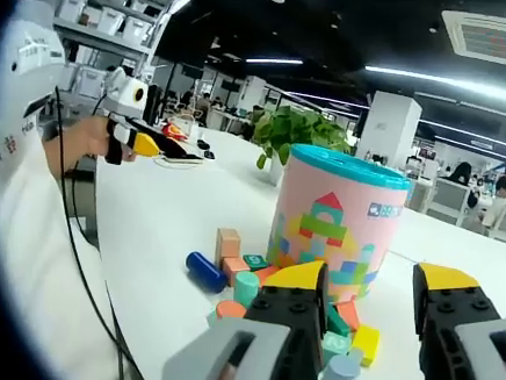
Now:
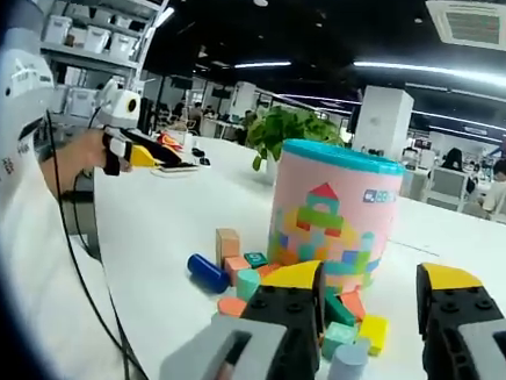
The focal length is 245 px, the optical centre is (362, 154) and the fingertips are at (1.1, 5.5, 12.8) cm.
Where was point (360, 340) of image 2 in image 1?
[353, 351]
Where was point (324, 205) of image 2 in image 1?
[328, 214]
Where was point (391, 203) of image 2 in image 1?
[394, 218]
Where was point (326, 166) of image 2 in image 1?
[333, 177]
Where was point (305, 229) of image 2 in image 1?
[307, 237]
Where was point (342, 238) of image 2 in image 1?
[343, 249]
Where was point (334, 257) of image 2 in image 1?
[334, 267]
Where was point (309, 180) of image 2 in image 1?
[315, 189]
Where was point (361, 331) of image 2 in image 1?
[354, 342]
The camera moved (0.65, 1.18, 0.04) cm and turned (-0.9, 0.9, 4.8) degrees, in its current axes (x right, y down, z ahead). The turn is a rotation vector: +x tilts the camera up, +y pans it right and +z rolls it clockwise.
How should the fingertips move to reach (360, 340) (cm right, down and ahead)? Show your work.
Match in image 1: (353, 351)
Lens distortion: too large to triangulate
Depth ~ 19.3 cm
Right of the camera ~ -0.3 cm
Down from the camera ~ 18.7 cm
From the fingertips = (right, down, depth) - fingertips = (-0.3, 18.7, 19.3) - (1.1, 5.5, 12.8) = (-1.4, 13.2, 6.5) cm
Is that point where the fingertips would close? no
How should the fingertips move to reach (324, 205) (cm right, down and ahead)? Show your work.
Match in image 1: (328, 214)
Lens distortion: small
Without the rotation = (328, 214) rotated by (0.9, -0.9, -4.8) degrees = (329, 213)
Parallax in y = 213 - 205 = 8 px, too small to triangulate
Depth ~ 30.3 cm
Right of the camera ~ -4.9 cm
Down from the camera ~ 6.4 cm
From the fingertips = (right, down, depth) - fingertips = (-4.9, 6.4, 30.3) - (1.1, 5.5, 12.8) = (-6.0, 0.9, 17.5) cm
Is that point where the fingertips would close? no
